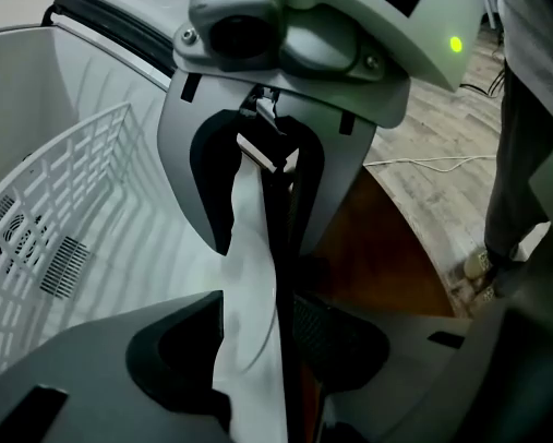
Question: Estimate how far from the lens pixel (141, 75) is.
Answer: 123 mm, roughly.

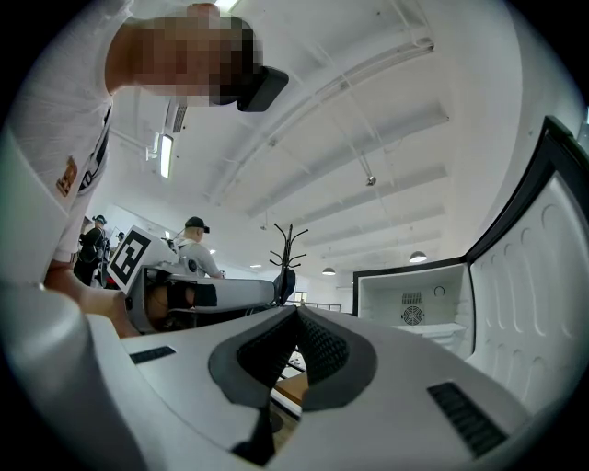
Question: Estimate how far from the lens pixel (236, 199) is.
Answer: 4459 mm, roughly.

